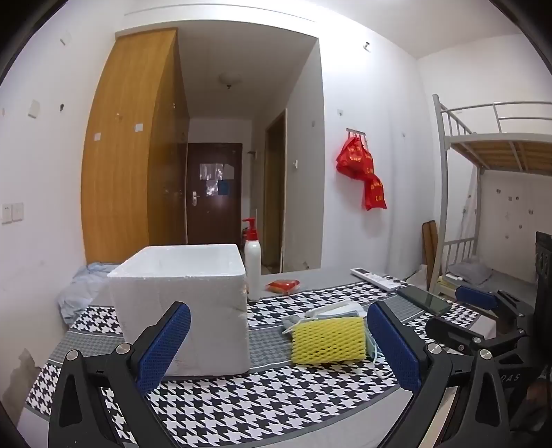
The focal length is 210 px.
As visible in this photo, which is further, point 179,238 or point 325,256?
point 179,238

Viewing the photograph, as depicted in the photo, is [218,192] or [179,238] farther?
[218,192]

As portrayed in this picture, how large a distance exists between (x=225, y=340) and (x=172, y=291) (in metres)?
0.09

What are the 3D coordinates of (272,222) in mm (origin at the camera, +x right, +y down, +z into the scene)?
(-47, -22, 3034)

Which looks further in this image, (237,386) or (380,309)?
(237,386)

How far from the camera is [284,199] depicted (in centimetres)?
233.5

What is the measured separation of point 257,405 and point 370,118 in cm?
204.5

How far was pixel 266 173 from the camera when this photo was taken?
116.85 inches

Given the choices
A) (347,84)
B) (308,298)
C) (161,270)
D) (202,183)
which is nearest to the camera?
(161,270)

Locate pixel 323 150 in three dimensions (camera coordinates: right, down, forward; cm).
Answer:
(35.9, -56.0, 153.6)

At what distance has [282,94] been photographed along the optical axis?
2.31 metres

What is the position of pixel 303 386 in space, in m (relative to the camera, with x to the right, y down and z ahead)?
(0.037, 0.220, 0.227)

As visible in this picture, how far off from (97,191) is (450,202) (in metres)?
3.30

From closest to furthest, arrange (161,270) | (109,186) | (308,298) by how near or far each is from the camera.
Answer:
(161,270), (308,298), (109,186)

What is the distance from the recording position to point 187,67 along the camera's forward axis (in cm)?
184.3

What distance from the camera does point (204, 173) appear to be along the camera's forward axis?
12.252ft

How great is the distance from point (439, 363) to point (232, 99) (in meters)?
3.58

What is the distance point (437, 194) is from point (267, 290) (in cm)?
249.1

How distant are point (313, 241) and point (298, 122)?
117.0 cm

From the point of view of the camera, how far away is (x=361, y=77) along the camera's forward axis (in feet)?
5.09

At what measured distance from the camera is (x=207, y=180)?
376.4 cm

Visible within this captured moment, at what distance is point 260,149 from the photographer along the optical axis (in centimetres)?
328.5

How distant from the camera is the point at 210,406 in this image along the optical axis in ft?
0.60
